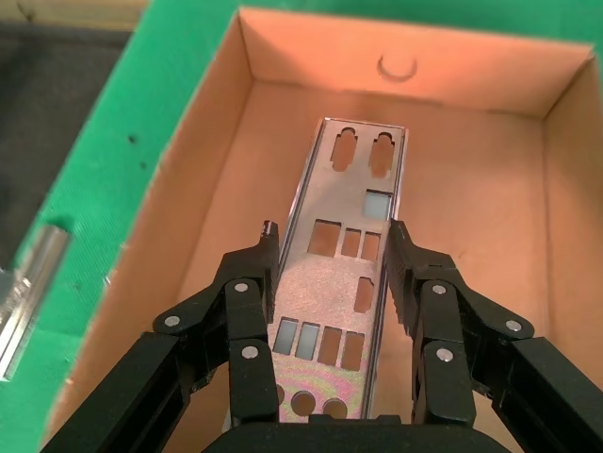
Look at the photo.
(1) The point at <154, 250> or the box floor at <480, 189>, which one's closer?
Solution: point at <154, 250>
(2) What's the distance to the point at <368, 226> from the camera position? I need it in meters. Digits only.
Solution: 0.178
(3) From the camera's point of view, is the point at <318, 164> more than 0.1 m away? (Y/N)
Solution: Y
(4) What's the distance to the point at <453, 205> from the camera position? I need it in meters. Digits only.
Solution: 0.249
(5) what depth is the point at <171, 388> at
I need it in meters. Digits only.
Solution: 0.098
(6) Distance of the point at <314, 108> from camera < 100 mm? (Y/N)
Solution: N
